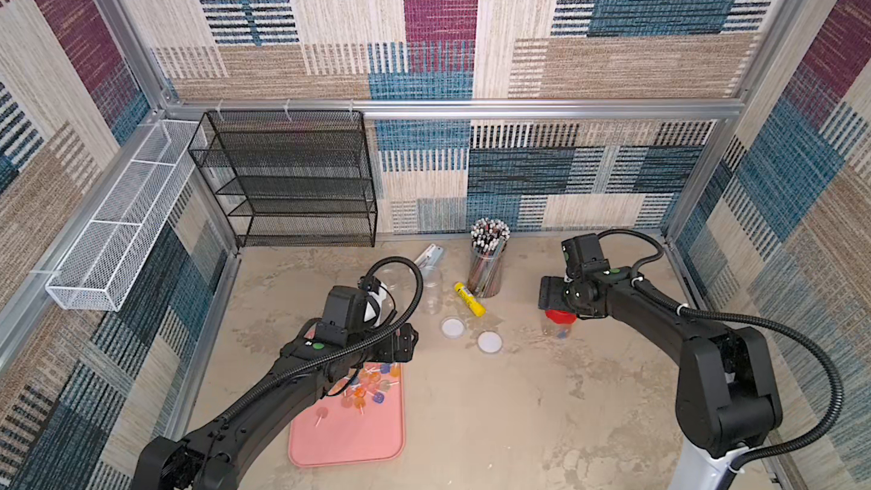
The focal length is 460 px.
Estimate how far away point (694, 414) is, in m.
0.527
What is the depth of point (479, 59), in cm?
90.6
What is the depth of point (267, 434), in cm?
50.9
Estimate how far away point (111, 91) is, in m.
0.819
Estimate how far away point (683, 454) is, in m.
0.596
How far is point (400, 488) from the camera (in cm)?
83.8
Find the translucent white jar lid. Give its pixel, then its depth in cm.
(453, 328), 104.6 cm
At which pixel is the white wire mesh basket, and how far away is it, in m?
(95, 274), 0.712 m
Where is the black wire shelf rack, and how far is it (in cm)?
(281, 178), 112.6 cm
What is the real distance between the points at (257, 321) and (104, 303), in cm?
42.7
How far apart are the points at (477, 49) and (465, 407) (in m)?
0.708
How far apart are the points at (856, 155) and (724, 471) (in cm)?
54.8
